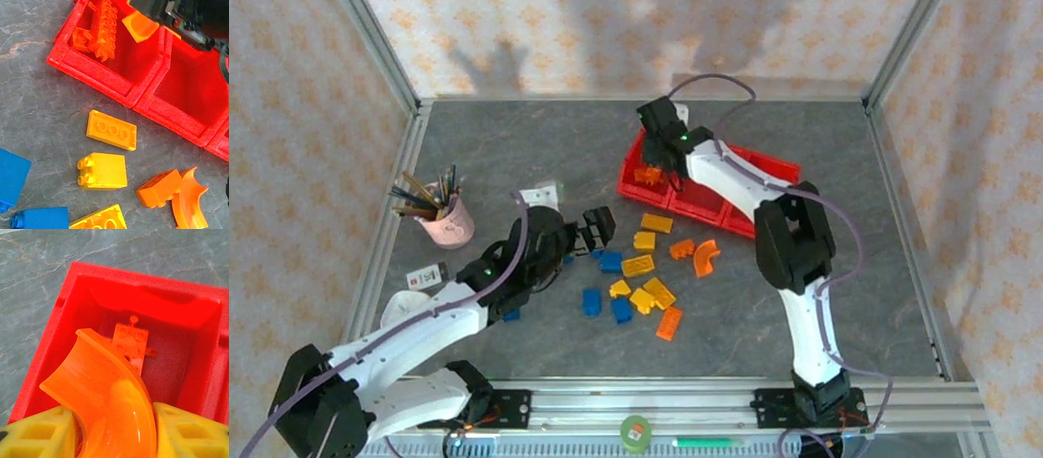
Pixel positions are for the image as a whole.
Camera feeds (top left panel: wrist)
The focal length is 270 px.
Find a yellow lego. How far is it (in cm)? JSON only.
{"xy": [103, 170], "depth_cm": 26.9}
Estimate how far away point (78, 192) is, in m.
0.28
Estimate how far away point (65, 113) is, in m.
0.32
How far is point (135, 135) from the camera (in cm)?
33.4
